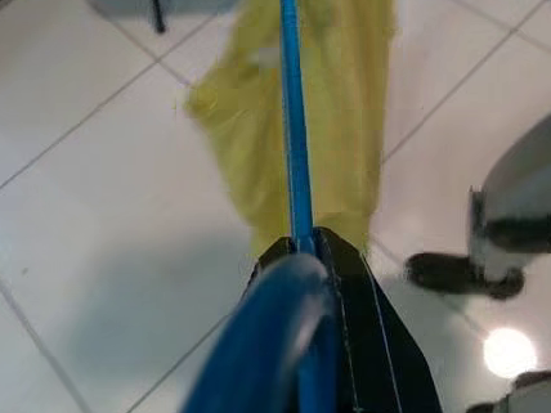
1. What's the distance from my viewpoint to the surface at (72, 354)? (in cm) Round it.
87 cm
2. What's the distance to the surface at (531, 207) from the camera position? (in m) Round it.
0.54 m
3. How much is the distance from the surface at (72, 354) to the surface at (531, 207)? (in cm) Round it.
73 cm
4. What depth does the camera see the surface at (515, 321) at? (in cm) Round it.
83 cm
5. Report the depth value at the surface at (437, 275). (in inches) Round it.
33 in
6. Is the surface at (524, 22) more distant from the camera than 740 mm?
yes
